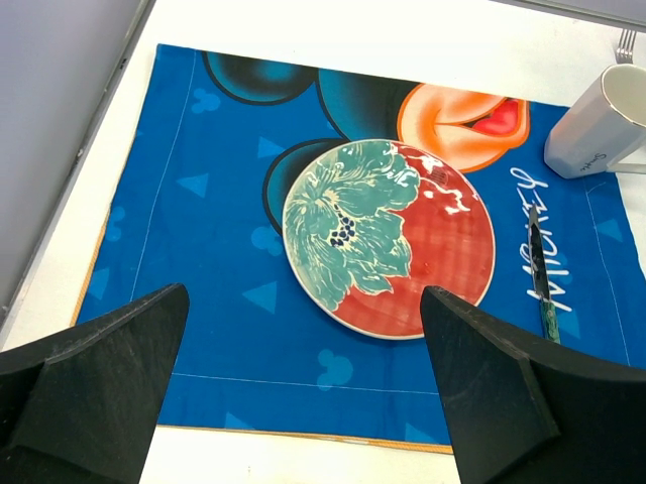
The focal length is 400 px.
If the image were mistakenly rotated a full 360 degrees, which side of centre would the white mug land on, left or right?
Right

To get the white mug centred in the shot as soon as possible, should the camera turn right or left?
Right

